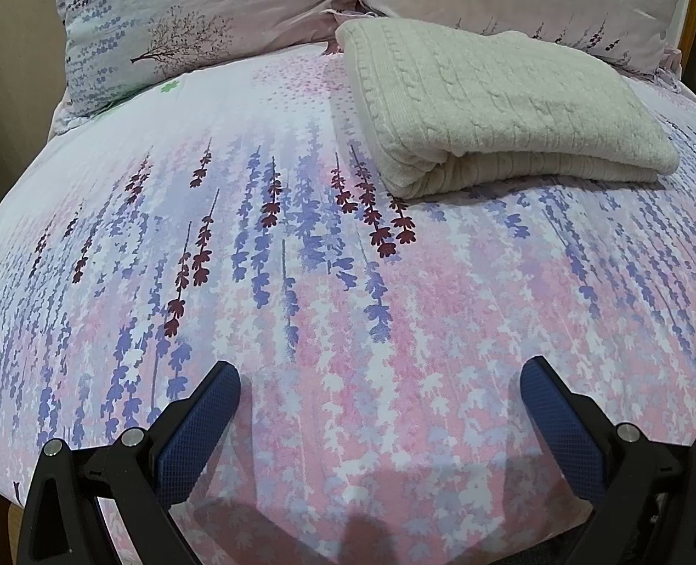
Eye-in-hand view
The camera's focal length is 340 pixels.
Q: What depth would a depth sensor at the camera report for point (558, 360)?
A: 10.8 cm.
Q: What depth would a depth sensor at the camera report for point (440, 230)?
A: 15.5 cm.
Q: What depth would a depth sensor at the camera report for point (359, 403)?
A: 11.1 cm.
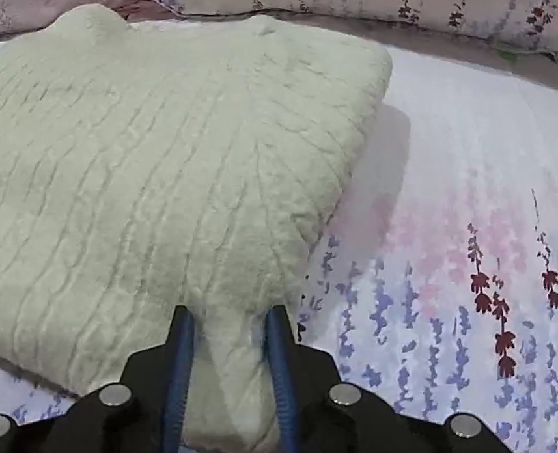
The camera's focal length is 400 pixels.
Q: What depth would a depth sensor at the camera report for point (224, 317)?
A: 10.9 cm.
Q: What depth would a depth sensor at the camera report for point (418, 0)?
A: 24.3 cm.
Q: What depth would a depth sensor at the camera report for point (327, 60)?
A: 16.2 cm.
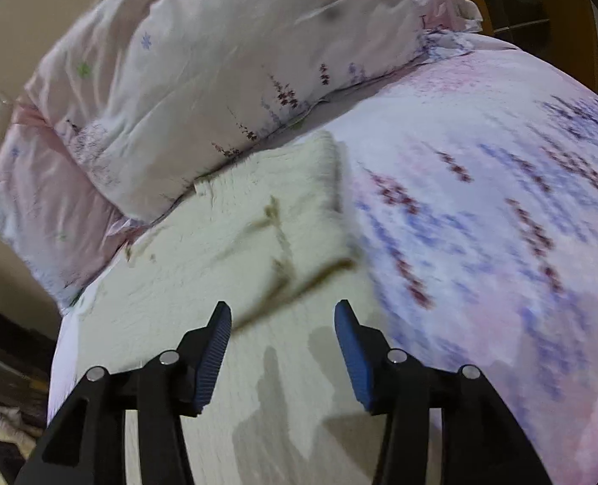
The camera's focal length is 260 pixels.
Q: What depth would a depth sensor at the camera report for point (281, 244)?
A: 18.7 cm.
Q: What depth would a depth sensor at the camera report for point (414, 161)?
A: 19.2 cm.
Q: What depth would a depth sensor at the camera report for point (352, 201)?
A: 20.2 cm.
